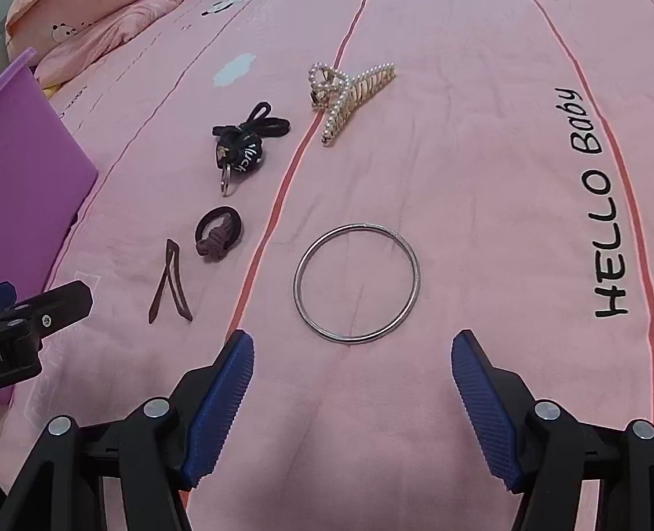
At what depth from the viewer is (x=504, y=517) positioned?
11.8 cm

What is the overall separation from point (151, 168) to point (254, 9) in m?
0.41

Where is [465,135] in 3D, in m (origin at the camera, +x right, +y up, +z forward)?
(0.098, 0.093, 0.229)

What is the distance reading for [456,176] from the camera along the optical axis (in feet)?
0.70

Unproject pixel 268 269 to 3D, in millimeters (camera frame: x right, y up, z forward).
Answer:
(-37, -3, 221)

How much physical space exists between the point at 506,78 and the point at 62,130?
45.9 cm

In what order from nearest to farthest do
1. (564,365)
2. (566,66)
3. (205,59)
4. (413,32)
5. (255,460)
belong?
(564,365), (255,460), (566,66), (413,32), (205,59)

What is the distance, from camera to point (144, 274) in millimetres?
252

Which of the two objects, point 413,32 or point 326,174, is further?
point 413,32

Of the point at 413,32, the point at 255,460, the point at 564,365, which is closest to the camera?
the point at 564,365

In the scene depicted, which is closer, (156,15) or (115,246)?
(115,246)

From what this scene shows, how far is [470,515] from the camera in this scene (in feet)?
0.41

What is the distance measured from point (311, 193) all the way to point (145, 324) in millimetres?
151

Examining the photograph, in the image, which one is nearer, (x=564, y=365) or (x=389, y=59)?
(x=564, y=365)

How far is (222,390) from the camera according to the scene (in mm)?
91

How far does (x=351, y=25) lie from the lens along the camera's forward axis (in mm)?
373

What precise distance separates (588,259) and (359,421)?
0.15 m

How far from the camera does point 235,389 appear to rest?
0.337 feet

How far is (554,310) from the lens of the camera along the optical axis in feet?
0.52

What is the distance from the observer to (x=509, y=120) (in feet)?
0.74

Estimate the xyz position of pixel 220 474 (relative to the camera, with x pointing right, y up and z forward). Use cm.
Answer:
(-6.0, -11.4, 16.5)

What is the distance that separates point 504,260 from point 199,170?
0.25 metres

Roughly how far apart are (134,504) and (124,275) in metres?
0.25
